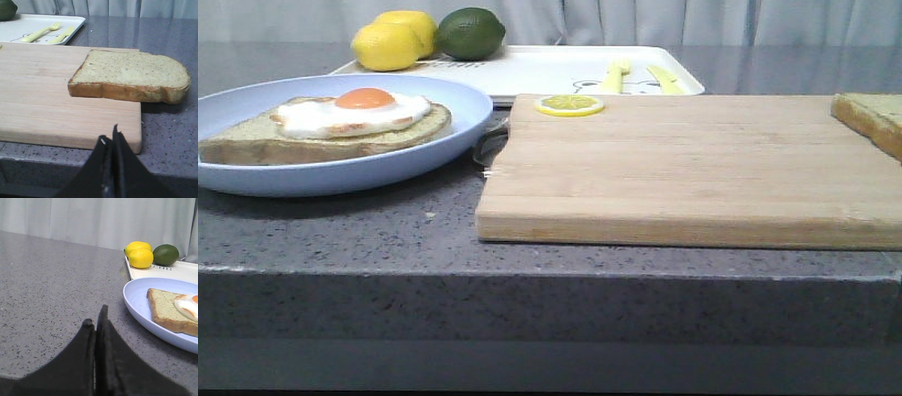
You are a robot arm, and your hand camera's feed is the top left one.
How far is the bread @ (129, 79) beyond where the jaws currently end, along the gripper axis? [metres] 0.138 m.
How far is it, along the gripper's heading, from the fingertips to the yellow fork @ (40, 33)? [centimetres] 39.9 cm.
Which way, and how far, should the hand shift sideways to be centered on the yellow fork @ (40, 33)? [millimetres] Left 162 mm.
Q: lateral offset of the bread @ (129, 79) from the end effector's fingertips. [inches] Right 0.9 in.
